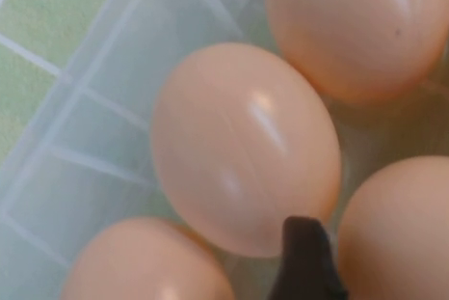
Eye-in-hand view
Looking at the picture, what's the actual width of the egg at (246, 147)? Around 0.039 meters
